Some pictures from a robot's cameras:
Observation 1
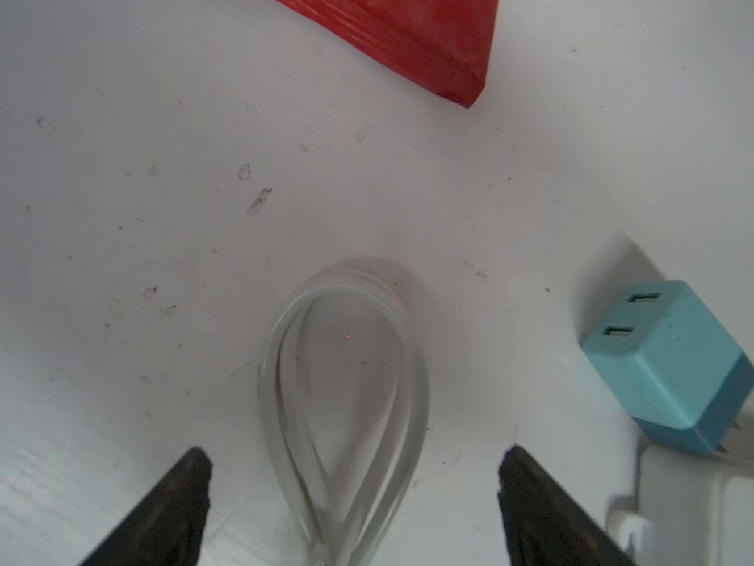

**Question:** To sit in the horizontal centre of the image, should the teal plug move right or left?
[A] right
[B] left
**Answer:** [B] left

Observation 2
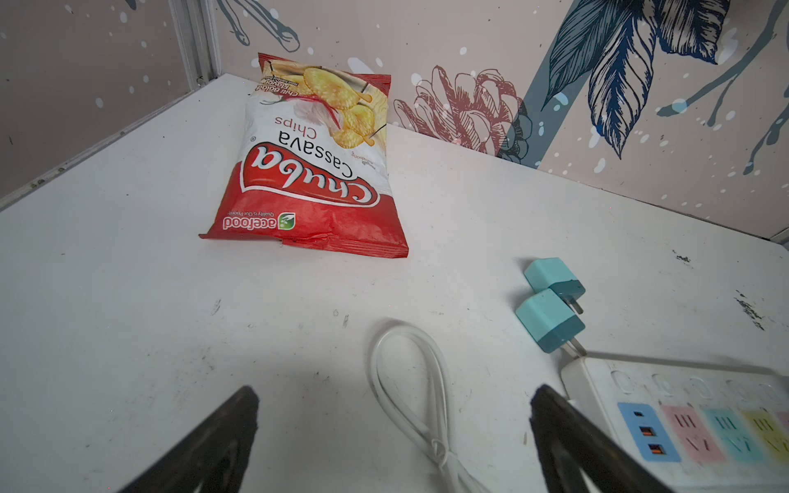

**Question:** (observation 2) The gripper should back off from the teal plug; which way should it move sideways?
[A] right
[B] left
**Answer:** [B] left

